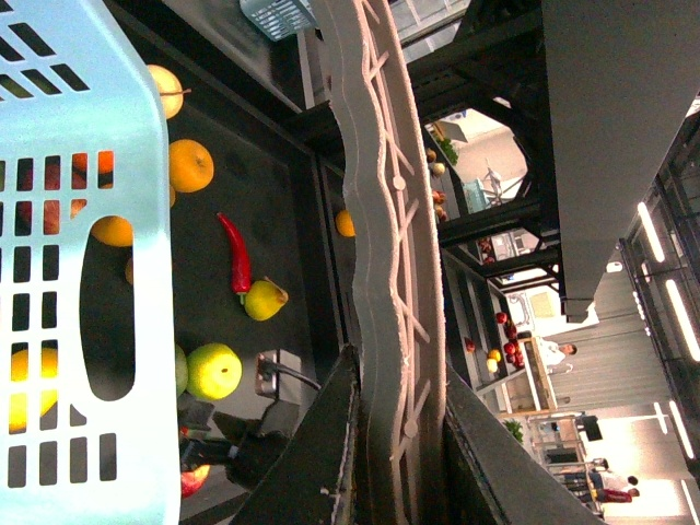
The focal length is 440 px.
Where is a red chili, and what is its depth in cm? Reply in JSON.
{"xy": [235, 255], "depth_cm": 75.9}
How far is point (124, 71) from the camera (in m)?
0.251
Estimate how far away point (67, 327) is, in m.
0.256
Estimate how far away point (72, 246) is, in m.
0.276
